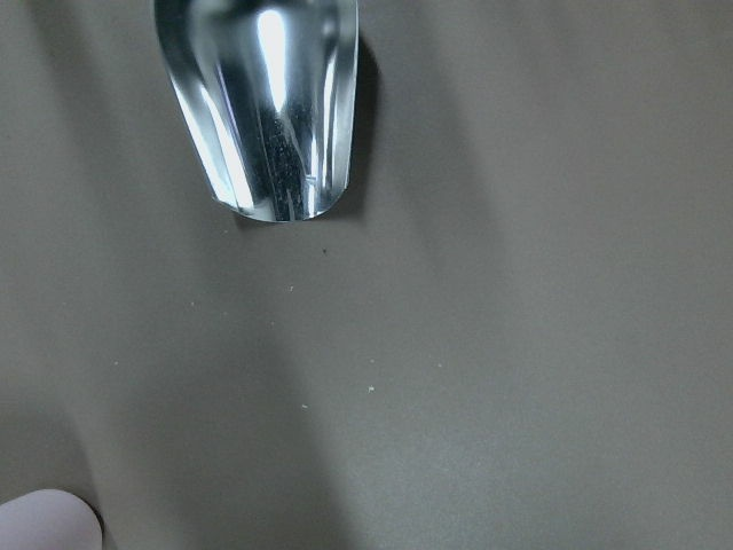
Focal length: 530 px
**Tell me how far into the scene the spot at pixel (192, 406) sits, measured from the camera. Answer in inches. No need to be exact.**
12 in

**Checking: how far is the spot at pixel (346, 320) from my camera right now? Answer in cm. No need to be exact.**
29 cm

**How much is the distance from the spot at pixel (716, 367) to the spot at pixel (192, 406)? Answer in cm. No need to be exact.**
29 cm

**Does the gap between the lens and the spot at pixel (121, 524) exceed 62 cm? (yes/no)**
no

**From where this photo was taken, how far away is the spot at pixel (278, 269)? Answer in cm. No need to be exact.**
29 cm

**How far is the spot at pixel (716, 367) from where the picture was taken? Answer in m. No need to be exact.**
0.29 m

